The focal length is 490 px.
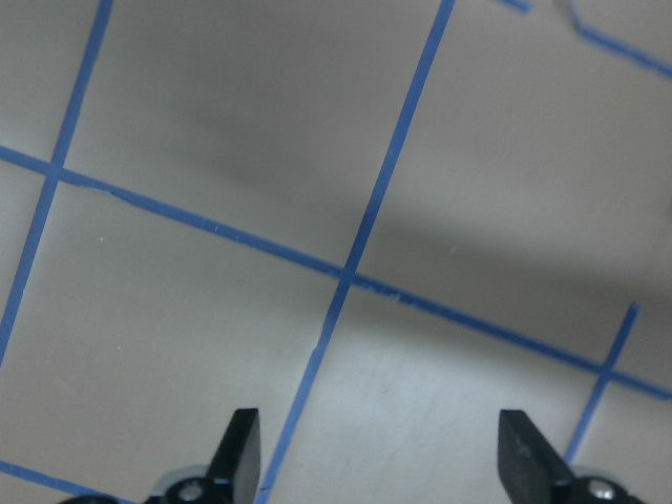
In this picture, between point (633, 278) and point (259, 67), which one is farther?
point (633, 278)

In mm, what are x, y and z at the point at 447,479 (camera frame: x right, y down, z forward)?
(101, 209, 450)

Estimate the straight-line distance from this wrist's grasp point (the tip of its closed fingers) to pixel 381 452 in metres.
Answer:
0.31

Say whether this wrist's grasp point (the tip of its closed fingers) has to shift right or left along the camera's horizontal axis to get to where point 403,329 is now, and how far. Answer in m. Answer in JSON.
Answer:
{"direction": "right", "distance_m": 0.045}

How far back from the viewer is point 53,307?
1.359 ft

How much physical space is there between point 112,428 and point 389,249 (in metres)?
0.29

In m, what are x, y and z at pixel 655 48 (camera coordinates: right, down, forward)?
(0.273, -0.177, 0.417)

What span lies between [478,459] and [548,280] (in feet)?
0.58

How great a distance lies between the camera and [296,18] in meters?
0.40

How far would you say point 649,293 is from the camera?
0.44 meters

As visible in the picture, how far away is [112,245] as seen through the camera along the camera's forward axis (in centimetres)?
41.1

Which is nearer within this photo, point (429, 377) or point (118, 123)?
point (118, 123)

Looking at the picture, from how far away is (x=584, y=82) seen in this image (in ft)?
1.37

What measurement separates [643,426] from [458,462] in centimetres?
17.6

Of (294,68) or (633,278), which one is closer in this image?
(294,68)

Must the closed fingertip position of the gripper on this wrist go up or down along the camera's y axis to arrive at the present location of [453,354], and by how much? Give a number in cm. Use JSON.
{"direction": "down", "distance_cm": 3.3}

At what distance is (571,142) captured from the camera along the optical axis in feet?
1.38

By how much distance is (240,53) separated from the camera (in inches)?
15.73

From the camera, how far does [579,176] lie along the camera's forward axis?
425mm

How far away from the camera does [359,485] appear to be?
44.7 centimetres

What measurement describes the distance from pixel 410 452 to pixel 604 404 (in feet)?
0.61

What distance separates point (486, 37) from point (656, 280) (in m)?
0.27

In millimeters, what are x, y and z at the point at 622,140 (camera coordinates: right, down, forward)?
(247, -99, 424)

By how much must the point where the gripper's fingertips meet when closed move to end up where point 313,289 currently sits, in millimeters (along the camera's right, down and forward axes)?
(-35, -27, 264)

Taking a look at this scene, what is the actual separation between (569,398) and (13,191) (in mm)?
518
